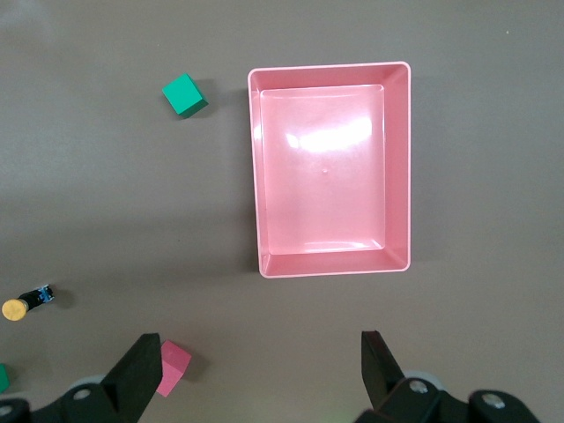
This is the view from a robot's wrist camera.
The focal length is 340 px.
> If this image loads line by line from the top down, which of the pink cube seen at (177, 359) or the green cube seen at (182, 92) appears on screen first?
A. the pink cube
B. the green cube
B
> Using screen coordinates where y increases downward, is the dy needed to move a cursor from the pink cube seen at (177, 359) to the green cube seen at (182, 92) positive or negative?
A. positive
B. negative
B
